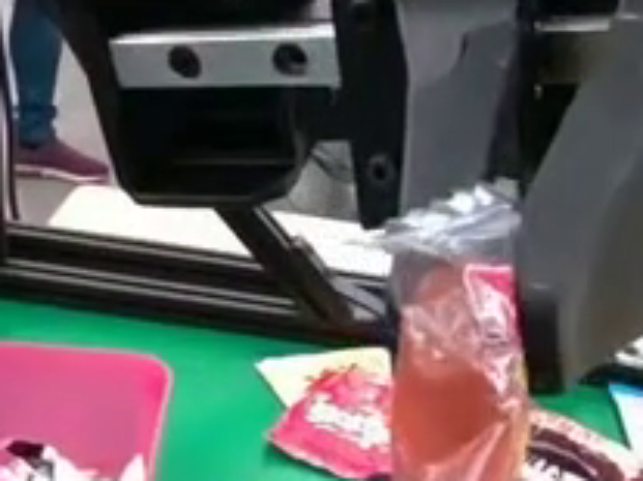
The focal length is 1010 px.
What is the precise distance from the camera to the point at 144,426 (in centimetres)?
44.4

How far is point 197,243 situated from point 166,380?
267mm

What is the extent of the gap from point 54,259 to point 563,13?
0.538m

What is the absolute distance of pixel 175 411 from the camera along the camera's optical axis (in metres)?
0.542

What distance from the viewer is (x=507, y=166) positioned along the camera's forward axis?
0.115 metres

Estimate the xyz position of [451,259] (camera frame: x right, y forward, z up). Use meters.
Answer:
(0.012, 0.092, -0.002)

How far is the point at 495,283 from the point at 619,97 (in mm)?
36

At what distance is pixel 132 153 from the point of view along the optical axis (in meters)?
0.200

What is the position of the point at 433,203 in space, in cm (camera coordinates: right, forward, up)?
(1.2, 10.9, 0.4)

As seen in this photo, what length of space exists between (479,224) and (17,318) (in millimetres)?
548

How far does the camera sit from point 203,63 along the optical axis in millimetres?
184

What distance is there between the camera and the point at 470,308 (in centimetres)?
8.8

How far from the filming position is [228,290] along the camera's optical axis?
2.098 feet

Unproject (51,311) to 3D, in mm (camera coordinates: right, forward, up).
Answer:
(-164, 617, -45)

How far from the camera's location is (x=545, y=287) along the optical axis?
9.3 cm

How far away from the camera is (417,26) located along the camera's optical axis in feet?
0.441
